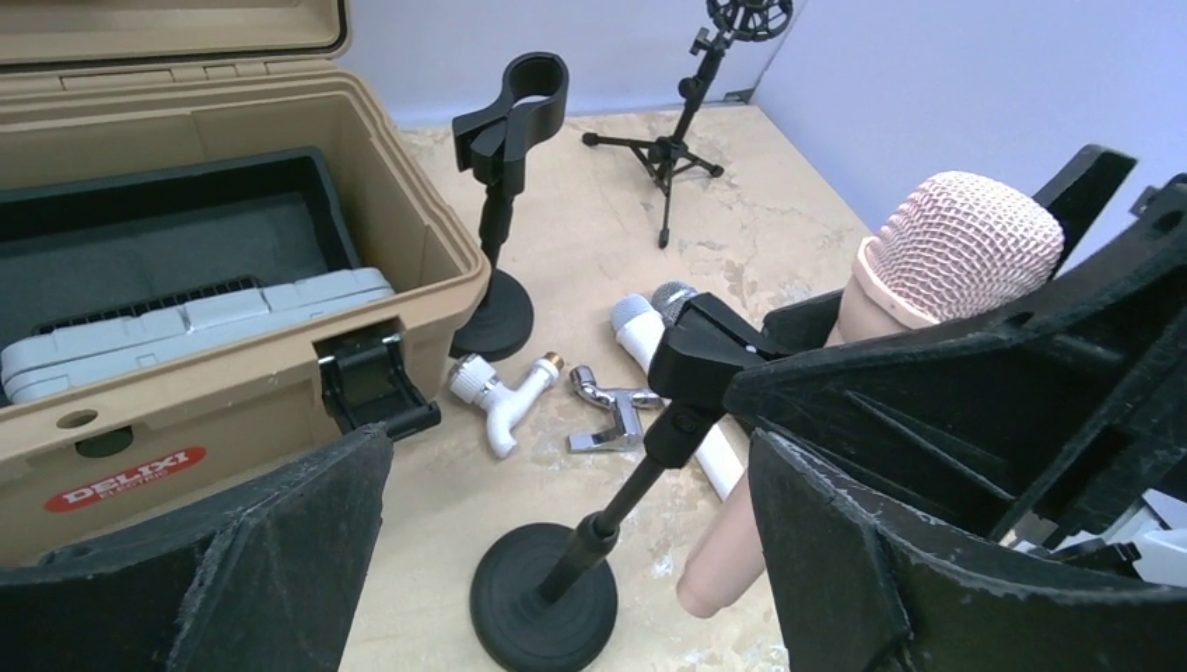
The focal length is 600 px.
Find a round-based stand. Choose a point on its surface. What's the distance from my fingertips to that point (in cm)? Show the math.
Where the fingertips would meet: at (570, 440), depth: about 14.8 cm
Round-based stand: at (538, 636), depth: about 42.3 cm
Ahead = object depth - fingertip depth = 42.3 - 14.8 = 27.5 cm
Right of the fingertips: about -3.8 cm
Down from the fingertips: about 18.4 cm
Total distance = sqrt(ahead^2 + right^2 + down^2) = sqrt(27.5^2 + (-3.8)^2 + 18.4^2) = 33.3 cm
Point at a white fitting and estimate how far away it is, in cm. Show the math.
Position in the image: (476, 384)
Edges: (458, 363), (529, 407)
Size in pixels = sqrt((529 - 458)^2 + (407 - 363)^2) = 84 px
Physical size: about 7.1 cm
Depth = focal length * physical size / size in pixels = 600 * 7.1 / 84 = 50.7 cm
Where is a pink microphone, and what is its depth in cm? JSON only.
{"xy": [962, 252], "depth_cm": 15.9}
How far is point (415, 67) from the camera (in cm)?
68.0
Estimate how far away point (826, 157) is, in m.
0.934
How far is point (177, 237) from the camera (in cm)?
44.6
